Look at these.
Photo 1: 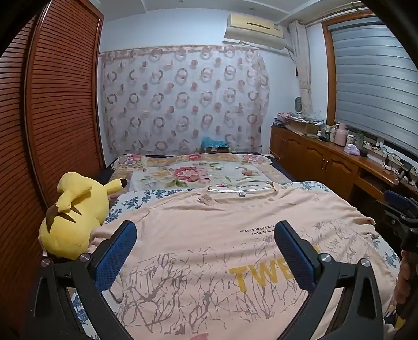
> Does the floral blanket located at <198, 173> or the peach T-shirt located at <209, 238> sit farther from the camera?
The floral blanket.
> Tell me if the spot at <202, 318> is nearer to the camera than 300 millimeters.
Yes.
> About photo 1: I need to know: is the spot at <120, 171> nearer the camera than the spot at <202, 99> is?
Yes.
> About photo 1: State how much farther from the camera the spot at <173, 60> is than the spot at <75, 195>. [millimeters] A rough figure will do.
1242 millimeters more distance.
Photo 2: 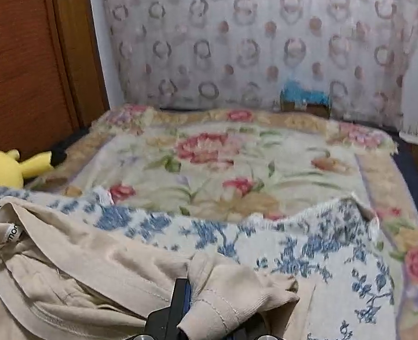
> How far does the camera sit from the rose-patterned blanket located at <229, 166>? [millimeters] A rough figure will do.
Around 949 millimeters.
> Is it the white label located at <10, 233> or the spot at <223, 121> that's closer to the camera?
That would be the white label located at <10, 233>.
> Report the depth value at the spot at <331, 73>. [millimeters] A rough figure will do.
I'd say 1664 millimeters.
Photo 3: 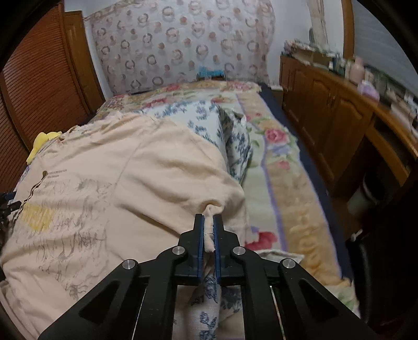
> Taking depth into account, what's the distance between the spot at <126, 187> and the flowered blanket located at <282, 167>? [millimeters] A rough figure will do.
That's roughly 499 millimeters.
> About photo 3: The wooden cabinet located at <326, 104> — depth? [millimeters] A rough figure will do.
Somewhere near 830 millimeters.
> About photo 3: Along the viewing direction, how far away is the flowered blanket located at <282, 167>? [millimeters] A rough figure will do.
Somewhere near 528 millimeters.
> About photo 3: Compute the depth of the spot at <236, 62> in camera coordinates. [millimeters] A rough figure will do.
It's roughly 1497 millimeters from the lens.
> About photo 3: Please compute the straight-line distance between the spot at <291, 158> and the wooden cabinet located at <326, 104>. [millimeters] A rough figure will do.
Roughly 735 millimeters in a straight line.
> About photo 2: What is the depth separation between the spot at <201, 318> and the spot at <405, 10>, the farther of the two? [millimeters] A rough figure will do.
Looks like 1177 millimeters.
